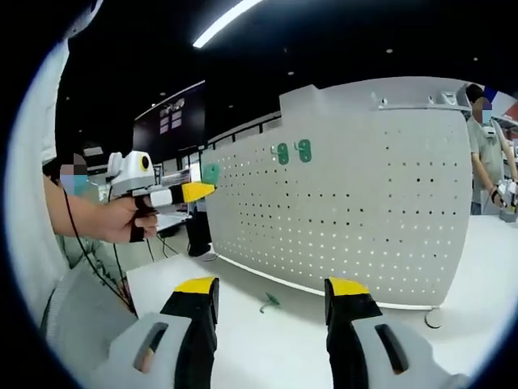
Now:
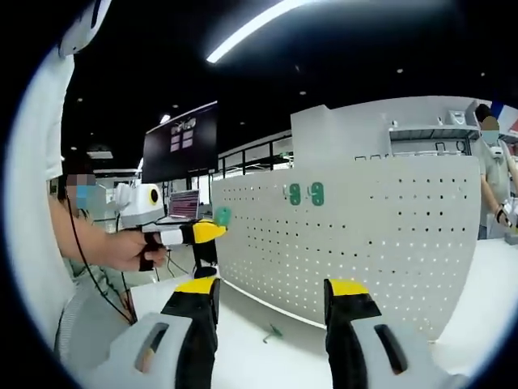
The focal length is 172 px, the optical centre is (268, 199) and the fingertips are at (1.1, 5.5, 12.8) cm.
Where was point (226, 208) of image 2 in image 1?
[214, 166]
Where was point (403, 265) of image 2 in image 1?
[397, 233]
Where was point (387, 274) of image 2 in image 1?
[381, 242]
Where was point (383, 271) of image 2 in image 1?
[376, 240]
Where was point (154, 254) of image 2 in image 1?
[145, 221]
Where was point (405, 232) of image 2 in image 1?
[396, 197]
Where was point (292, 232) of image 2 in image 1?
[282, 193]
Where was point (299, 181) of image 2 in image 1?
[287, 141]
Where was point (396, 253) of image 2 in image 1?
[388, 217]
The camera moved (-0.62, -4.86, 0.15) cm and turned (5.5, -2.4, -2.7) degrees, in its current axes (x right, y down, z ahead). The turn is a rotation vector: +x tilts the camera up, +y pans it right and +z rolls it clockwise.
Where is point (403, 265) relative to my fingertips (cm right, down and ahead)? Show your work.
Match in image 1: (397, 233)
Lens distortion: too large to triangulate
Estimated depth: about 20.8 cm
Right of the camera: about 22.8 cm
Down from the camera: about 11.2 cm
Offset = (right, down, depth) - fingertips = (22.8, 11.2, 20.8) - (1.1, 5.5, 12.8) = (21.7, 5.7, 8.0) cm
Would closing now pinch that exact spot? no
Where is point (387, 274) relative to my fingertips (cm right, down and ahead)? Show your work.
Match in image 1: (381, 242)
Lens distortion: too large to triangulate
Estimated depth: about 22.7 cm
Right of the camera: about 20.7 cm
Down from the camera: about 13.1 cm
Offset = (right, down, depth) - fingertips = (20.7, 13.1, 22.7) - (1.1, 5.5, 12.8) = (19.6, 7.6, 9.9) cm
Would closing now pinch that exact spot? no
